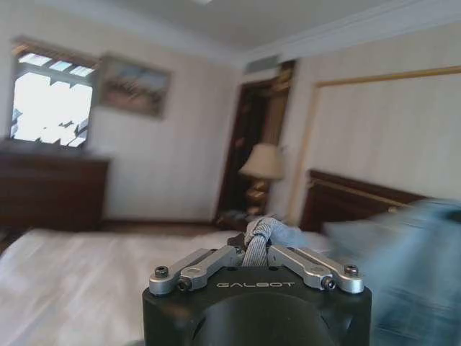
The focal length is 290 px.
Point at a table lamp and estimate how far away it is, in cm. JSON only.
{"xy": [263, 166], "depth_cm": 276.7}
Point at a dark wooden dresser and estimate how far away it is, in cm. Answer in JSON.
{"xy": [52, 185], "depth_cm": 273.8}
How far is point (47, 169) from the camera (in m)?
2.70
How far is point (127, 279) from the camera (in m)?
1.25
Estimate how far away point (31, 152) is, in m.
2.61
